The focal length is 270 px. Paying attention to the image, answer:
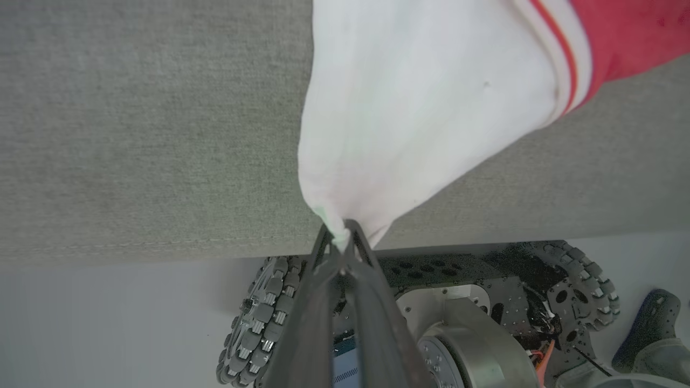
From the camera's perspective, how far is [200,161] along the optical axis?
124mm

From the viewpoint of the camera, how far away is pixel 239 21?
0.102 meters

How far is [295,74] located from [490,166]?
0.104 meters

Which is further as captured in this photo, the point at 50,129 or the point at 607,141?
the point at 607,141

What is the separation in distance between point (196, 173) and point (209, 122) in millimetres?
26

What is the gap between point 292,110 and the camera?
0.118 meters

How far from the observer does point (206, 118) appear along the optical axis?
0.116 m

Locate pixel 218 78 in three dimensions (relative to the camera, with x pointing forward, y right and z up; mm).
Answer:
(110, -53, 46)

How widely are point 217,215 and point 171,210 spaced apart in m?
0.023

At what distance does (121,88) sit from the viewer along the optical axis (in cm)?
10.8

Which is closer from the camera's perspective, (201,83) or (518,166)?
(201,83)

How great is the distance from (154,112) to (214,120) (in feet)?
0.084

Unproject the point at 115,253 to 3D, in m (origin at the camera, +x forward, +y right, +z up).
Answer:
(0.141, -0.125, -0.036)

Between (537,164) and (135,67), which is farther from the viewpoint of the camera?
(537,164)

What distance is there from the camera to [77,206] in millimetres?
128

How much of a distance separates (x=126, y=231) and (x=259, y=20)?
0.125m

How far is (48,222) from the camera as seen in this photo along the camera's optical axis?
130 mm

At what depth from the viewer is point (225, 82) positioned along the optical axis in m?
0.110

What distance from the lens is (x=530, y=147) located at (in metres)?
0.130

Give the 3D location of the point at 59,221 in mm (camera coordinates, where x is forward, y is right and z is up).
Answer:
(130, -147, -17)

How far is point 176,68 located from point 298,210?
83 millimetres
